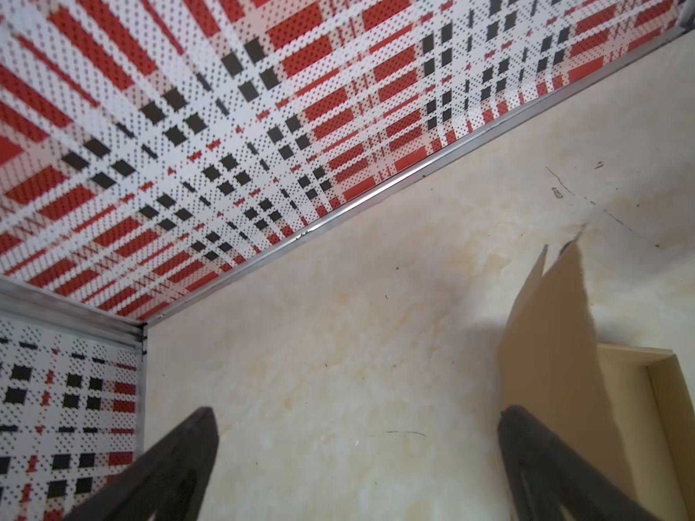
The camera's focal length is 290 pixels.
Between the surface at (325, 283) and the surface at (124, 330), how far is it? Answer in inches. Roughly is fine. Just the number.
16

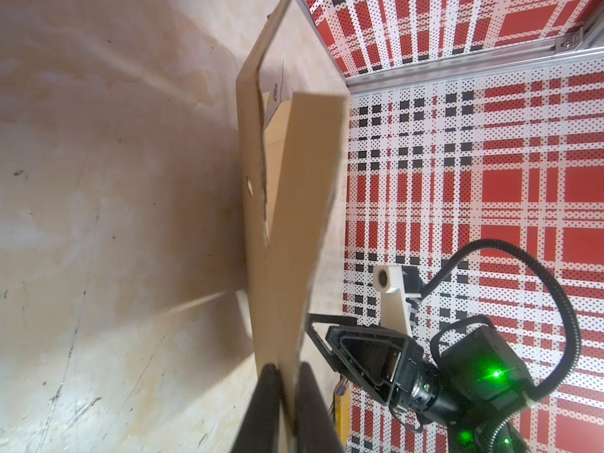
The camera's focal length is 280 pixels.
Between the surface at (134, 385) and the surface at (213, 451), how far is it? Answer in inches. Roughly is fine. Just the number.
5

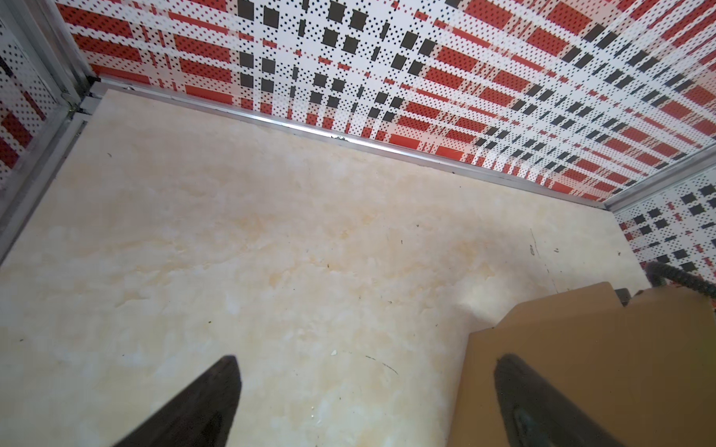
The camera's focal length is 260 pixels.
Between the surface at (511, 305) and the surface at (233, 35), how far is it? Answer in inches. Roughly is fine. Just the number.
23

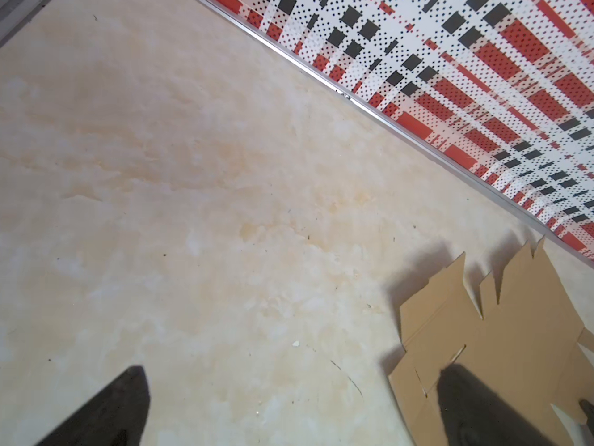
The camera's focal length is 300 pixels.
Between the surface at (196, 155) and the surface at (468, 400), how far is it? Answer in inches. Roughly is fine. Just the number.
11

